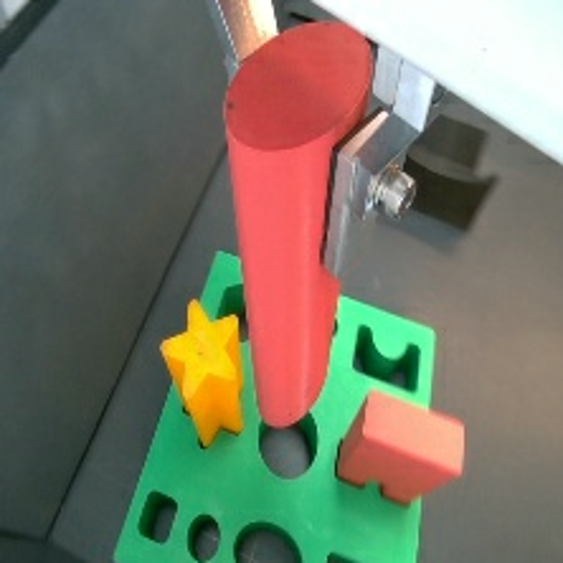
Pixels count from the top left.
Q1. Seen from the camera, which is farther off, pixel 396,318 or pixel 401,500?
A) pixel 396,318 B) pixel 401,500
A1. A)

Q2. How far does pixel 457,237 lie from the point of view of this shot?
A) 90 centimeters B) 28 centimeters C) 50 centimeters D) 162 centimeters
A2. C)

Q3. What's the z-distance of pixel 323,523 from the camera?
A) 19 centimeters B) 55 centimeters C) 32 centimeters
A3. C)

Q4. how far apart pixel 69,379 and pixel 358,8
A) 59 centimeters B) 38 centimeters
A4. B)

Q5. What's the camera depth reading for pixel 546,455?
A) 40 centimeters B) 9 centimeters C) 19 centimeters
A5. A)

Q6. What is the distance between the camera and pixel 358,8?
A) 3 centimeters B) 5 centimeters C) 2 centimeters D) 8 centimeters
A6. D)

